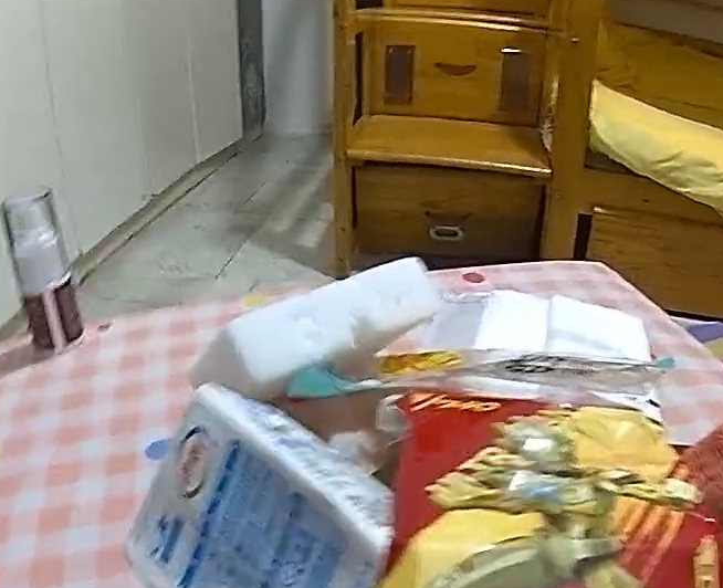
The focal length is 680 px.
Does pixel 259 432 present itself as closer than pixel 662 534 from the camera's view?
No

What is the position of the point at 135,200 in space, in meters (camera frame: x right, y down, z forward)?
(-0.603, -0.278, 1.778)

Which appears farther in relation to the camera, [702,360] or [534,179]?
[534,179]

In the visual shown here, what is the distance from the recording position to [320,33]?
8.584 feet

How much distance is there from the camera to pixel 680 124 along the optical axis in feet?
4.404

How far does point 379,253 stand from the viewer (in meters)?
1.566

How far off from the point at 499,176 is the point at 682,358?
108.0 centimetres

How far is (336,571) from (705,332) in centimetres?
132.5

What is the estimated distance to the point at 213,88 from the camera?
7.276 feet

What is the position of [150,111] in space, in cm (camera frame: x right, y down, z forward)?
(-57.6, -53.8, 180.7)

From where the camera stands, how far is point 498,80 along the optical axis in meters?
1.559

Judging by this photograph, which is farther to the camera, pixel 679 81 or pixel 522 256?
pixel 679 81

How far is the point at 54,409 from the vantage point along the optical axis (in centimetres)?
32.6

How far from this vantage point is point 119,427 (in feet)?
1.012

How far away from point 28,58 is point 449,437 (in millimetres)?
1387

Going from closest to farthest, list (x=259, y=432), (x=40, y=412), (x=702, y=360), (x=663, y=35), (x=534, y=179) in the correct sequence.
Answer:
(x=259, y=432), (x=40, y=412), (x=702, y=360), (x=534, y=179), (x=663, y=35)

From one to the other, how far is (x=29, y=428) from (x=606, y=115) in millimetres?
1190

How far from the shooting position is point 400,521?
148mm

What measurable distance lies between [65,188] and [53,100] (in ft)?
0.688

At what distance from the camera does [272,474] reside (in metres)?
0.172

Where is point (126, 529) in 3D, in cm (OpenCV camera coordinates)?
(-9.4, 8.9, 24.6)

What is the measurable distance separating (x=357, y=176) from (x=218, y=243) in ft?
1.452

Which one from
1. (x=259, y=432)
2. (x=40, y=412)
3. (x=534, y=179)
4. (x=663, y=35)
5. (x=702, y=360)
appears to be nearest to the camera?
(x=259, y=432)
